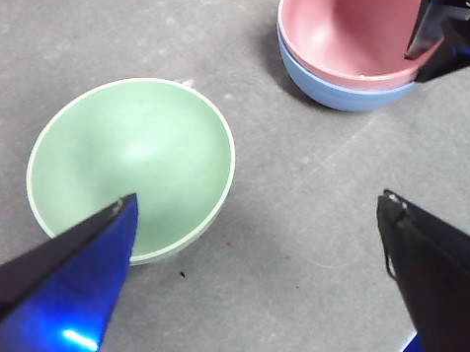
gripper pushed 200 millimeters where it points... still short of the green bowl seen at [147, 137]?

Yes

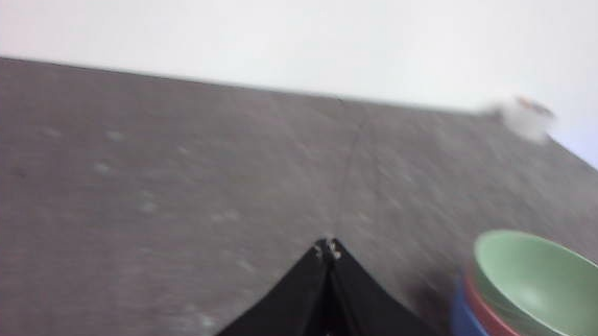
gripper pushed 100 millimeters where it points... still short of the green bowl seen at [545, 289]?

Yes

